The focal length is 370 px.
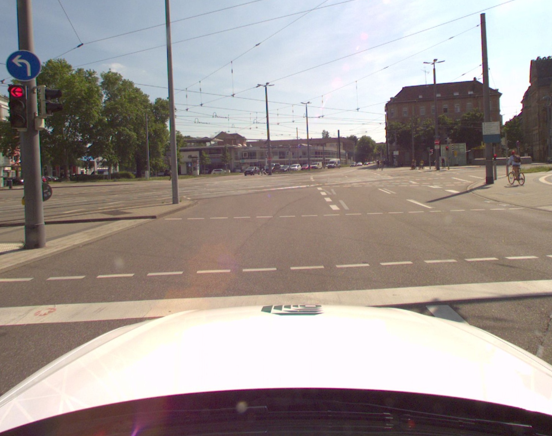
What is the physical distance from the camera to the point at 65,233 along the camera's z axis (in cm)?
936

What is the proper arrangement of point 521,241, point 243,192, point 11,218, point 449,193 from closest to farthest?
point 521,241
point 11,218
point 449,193
point 243,192

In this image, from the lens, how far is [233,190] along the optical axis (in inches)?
933

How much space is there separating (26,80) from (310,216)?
778cm

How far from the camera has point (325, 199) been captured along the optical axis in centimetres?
1666

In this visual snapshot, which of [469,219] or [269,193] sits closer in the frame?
[469,219]

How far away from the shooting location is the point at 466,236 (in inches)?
299

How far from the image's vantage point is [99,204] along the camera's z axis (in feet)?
56.9

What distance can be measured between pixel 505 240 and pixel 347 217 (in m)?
4.29

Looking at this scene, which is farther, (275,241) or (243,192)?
(243,192)

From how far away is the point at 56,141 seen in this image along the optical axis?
57940 millimetres

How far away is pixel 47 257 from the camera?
6644 millimetres

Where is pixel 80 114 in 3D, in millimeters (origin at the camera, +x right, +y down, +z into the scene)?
(-30328, -15966, 56668)

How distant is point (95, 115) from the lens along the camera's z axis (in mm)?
56865

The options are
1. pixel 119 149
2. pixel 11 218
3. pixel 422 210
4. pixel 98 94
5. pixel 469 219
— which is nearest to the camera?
pixel 469 219

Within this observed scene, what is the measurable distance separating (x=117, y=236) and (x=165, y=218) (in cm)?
299

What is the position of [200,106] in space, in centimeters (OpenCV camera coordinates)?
(-482, -706, 2298)

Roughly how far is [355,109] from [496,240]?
75.6ft

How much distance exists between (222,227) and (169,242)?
6.40 ft

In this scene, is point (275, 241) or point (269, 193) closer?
point (275, 241)

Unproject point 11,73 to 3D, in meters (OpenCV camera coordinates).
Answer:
(-5.11, -2.77, 6.97)

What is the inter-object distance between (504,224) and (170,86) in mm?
12333

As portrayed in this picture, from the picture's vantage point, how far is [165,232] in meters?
9.05
